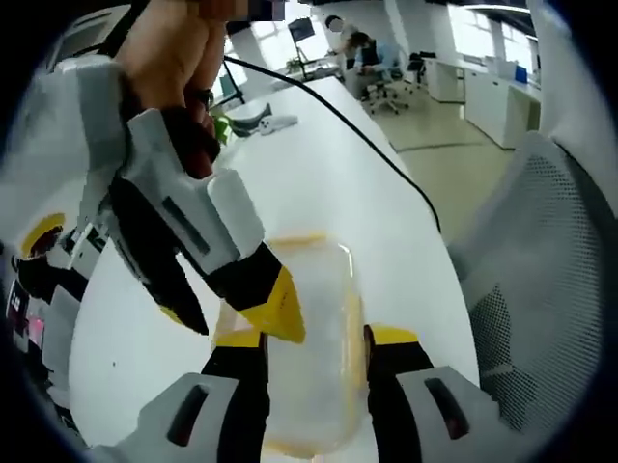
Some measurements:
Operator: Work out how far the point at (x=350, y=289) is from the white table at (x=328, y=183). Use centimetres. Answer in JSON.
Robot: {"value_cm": 19.8}
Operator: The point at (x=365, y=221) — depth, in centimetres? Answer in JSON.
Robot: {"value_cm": 27.4}
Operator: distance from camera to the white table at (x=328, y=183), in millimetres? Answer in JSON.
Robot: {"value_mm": 349}
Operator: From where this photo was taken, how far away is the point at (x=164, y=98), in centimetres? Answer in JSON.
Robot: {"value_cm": 4.6}
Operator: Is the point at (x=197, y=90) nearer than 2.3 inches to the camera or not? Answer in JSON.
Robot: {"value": false}
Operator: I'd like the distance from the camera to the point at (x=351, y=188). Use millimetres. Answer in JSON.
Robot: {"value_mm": 326}
